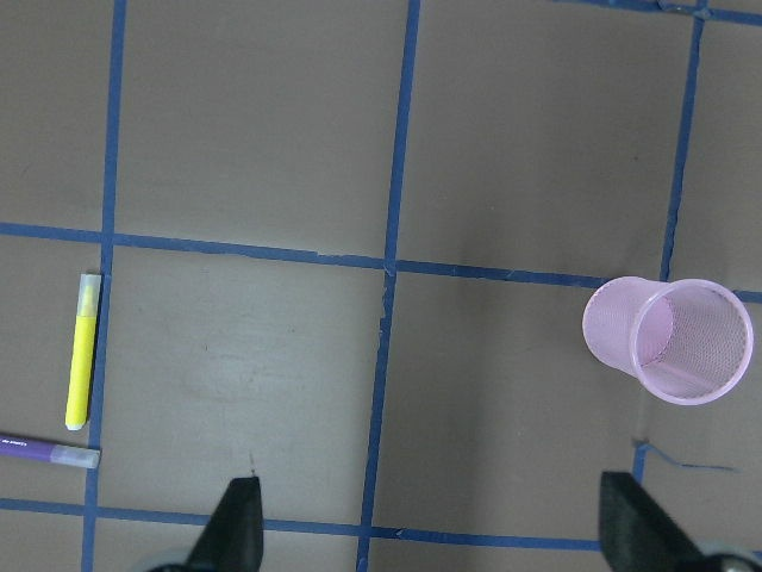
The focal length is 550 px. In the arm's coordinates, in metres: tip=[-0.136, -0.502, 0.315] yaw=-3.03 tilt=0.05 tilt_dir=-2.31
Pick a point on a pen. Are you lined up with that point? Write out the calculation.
Pen: at (77, 399)
Going straight down, the gripper lands at: (384, 328)
Offset right in the image: about -0.260 m
Offset up in the image: about -0.055 m
Image right, in the arm's axes = (cos(yaw), sin(yaw)) = (cos(-3.03), sin(-3.03)) = (-0.994, -0.111)
Image up, in the arm's axes = (-sin(yaw), cos(yaw)) = (0.111, -0.994)
Move = offset right * image right + offset up * image up = -0.260 * (-0.994, -0.111) + (-0.055) * (0.111, -0.994) = (0.252, 0.084) m
Goal = tip + move = (-0.136, -0.502) + (0.252, 0.084) = (0.116, -0.418) m
Length of the move = sqrt(0.252^2 + 0.084^2) = 0.266 m
Lined up (within 0.02 m)? 0.266 >= 0.02, so no
